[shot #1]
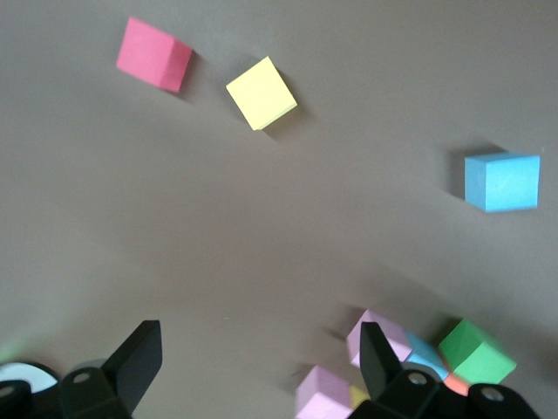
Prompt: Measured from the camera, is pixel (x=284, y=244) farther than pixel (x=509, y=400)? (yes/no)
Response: Yes.

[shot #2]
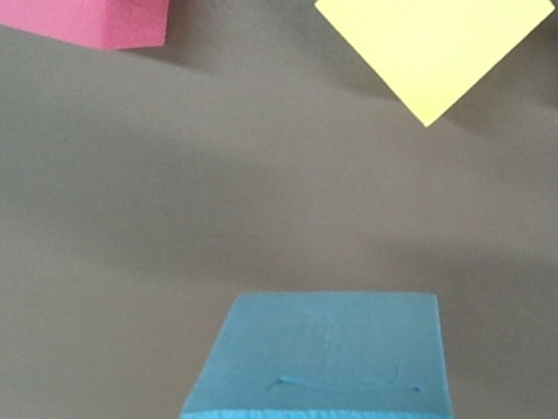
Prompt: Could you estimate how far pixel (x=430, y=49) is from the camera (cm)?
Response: 20.5 cm.

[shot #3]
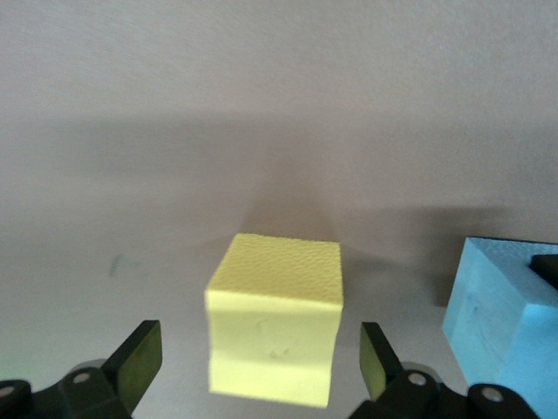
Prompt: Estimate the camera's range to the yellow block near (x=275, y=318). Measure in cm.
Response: 14.7 cm.

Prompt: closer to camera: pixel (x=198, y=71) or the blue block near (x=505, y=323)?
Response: The blue block near (x=505, y=323).

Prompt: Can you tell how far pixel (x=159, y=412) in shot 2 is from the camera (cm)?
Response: 35.5 cm.

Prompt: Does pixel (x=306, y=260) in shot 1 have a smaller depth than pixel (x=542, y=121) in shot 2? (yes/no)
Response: No.

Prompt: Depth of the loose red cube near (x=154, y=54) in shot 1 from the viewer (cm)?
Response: 40.0 cm.

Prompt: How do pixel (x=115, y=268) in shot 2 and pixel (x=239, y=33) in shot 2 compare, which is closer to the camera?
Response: Pixel (x=239, y=33) in shot 2.

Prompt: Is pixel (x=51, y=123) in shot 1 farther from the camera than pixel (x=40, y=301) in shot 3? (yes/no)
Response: Yes.

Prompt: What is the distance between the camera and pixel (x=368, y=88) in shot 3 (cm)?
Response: 16.4 cm.

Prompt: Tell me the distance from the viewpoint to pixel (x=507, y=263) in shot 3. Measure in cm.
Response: 15.2 cm.

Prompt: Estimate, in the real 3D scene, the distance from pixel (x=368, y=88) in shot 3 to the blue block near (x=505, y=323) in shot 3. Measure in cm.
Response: 11.8 cm.

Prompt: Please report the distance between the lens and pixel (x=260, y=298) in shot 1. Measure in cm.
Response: 53.5 cm.

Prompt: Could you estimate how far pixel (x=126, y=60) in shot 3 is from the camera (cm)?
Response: 17.3 cm.

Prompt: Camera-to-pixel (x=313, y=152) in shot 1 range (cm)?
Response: 47.0 cm.

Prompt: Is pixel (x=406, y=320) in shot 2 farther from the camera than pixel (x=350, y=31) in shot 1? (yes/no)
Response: No.

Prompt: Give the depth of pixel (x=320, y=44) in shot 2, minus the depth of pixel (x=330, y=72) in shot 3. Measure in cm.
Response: 11.0 cm.

